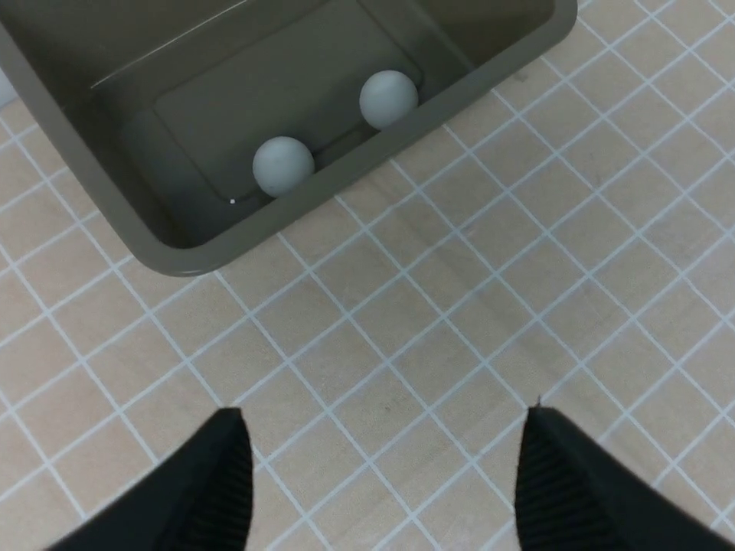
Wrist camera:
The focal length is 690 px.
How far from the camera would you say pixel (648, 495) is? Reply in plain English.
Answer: Maybe 8.7cm.
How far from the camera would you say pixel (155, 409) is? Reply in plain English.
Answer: Maybe 41.7cm.
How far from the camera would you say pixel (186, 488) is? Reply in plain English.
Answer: Maybe 8.7cm.
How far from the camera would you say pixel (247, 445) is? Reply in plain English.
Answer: Maybe 10.9cm.
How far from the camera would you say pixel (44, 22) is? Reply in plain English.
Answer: Maybe 43.8cm.
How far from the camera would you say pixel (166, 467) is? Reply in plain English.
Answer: Maybe 9.3cm.
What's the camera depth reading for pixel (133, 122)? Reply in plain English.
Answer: The camera is 48.6cm from pixel (133, 122).
